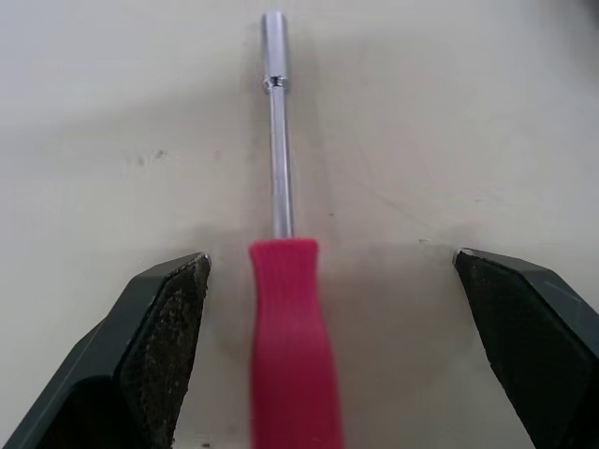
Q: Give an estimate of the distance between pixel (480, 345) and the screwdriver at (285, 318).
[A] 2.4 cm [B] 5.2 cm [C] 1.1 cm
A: B
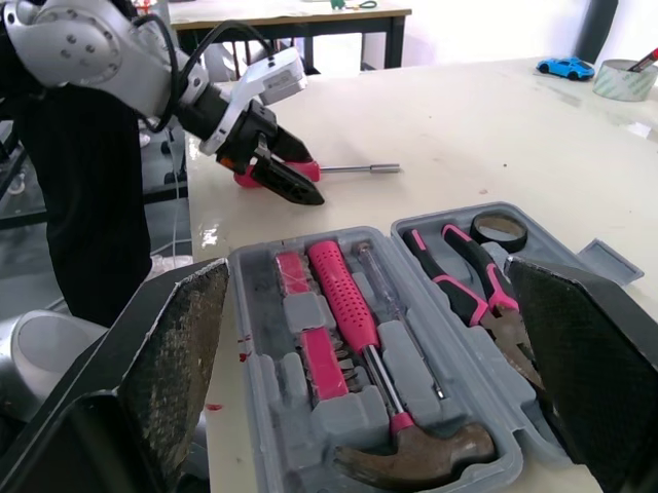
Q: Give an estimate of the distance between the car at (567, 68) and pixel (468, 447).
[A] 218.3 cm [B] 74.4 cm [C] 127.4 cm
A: B
